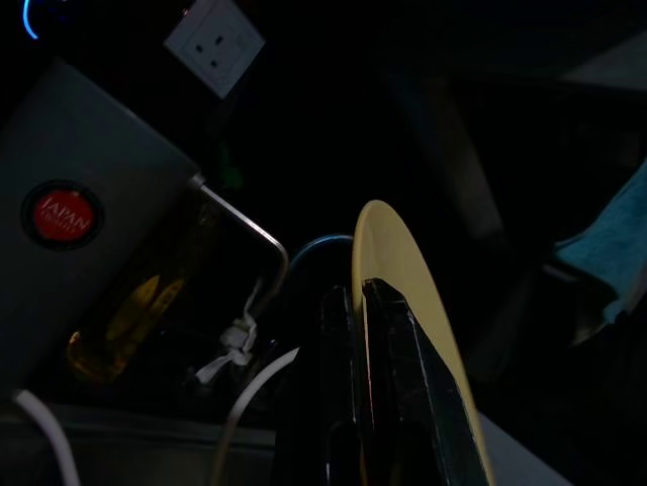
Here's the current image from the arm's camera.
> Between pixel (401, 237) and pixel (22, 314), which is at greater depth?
pixel (22, 314)
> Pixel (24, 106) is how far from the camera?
about 27.2 cm
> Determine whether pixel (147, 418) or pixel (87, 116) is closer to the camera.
pixel (87, 116)
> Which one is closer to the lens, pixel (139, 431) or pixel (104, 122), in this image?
pixel (104, 122)
